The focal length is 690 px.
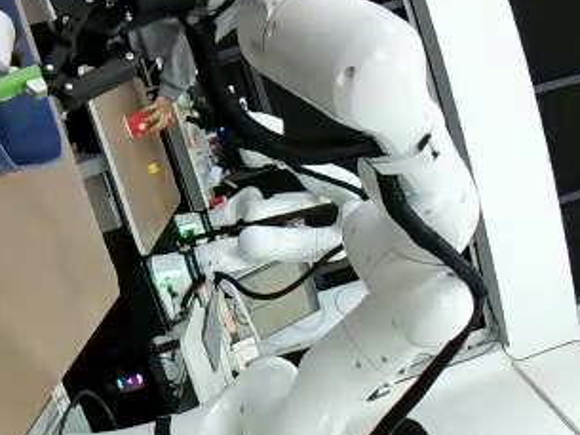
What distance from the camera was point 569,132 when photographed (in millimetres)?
4500

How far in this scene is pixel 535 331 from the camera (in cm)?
469.0

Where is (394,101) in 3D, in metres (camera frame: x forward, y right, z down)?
(0.496, 0.077, -0.085)

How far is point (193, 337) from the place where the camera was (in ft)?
7.511

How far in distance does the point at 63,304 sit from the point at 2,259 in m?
0.164

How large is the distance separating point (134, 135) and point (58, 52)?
189.4cm

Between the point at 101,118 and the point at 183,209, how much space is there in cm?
95.3

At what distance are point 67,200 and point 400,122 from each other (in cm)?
63.8

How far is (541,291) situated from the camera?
4.649 metres

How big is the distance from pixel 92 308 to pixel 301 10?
59.8 cm

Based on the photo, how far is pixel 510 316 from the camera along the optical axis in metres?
4.685

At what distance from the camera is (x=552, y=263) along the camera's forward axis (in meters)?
4.622

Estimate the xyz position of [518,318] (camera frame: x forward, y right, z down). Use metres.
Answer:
(4.684, 1.628, 0.686)

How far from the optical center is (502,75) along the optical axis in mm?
4427

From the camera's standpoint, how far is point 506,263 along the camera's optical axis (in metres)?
4.634

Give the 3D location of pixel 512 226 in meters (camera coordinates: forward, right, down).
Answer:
(4.597, 1.535, 0.044)

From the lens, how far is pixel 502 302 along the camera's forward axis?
184.21 inches

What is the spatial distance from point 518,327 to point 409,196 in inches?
175.59
